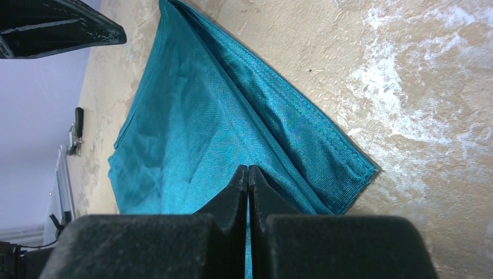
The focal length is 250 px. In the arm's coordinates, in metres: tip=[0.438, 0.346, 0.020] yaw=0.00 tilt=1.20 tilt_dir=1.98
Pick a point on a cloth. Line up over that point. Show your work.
Cloth: at (221, 116)
Where the gripper would land: (256, 169)
Error right in the image ≈ -0.027 m
Error up in the image ≈ 0.036 m
Image right, in the arm's axes = (cos(yaw), sin(yaw)) = (cos(0.00), sin(0.00)) = (1.000, 0.000)
Image up, in the arm's axes = (-sin(yaw), cos(yaw)) = (0.000, 1.000)
Move = error right × image right + error up × image up = -0.027 × (1.000, 0.000) + 0.036 × (0.000, 1.000) = (-0.027, 0.036) m
Target = tip + move = (0.438, 0.346) + (-0.027, 0.036) = (0.411, 0.382) m
Distance to move = √((-0.027)² + 0.036²) = 0.045 m
Already lined up (within 0.02 m)? 0.045 ≥ 0.02, so no
